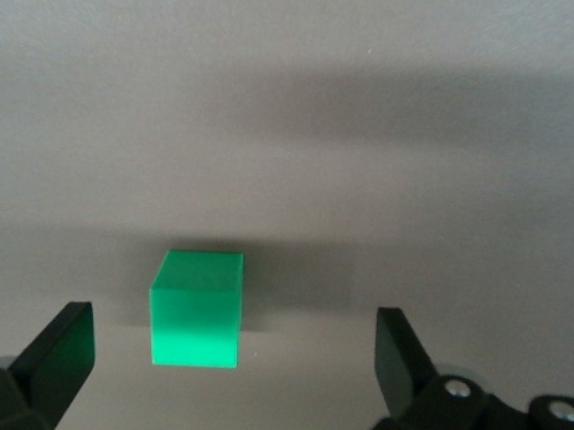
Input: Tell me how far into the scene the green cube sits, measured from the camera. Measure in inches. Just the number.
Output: 7.3
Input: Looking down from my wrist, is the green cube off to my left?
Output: Yes.
